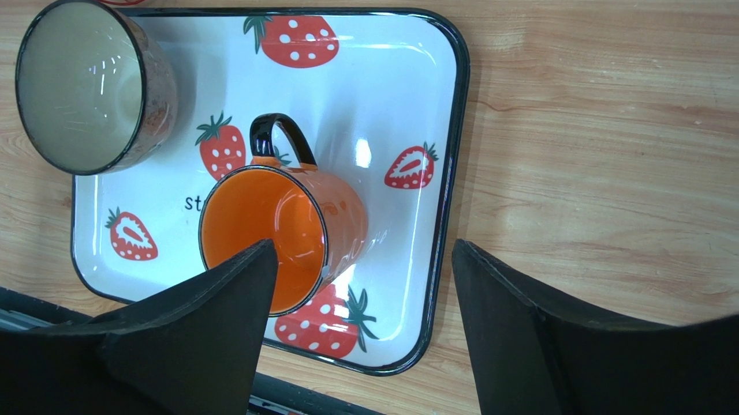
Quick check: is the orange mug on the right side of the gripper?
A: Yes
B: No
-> B
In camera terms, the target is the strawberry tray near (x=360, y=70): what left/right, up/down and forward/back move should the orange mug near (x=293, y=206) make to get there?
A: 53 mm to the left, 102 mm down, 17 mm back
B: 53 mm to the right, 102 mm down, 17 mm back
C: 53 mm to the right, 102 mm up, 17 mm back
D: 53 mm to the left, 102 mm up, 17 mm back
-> C
